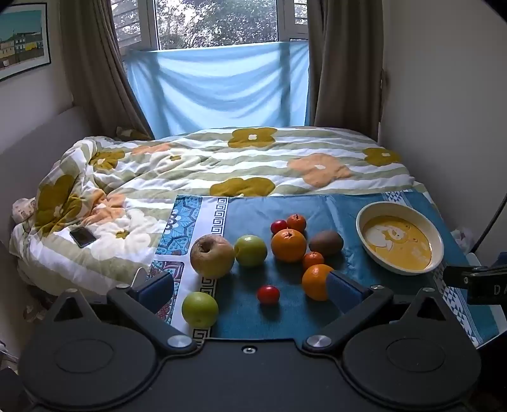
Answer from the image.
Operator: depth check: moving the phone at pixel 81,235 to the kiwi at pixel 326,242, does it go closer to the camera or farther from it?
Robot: closer
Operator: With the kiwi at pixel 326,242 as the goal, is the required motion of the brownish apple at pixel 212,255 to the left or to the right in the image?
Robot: right
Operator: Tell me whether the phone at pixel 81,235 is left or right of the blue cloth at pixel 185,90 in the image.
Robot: left
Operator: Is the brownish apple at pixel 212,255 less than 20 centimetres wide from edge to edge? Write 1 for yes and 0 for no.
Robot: 1
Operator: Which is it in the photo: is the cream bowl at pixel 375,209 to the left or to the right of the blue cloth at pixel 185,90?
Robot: right
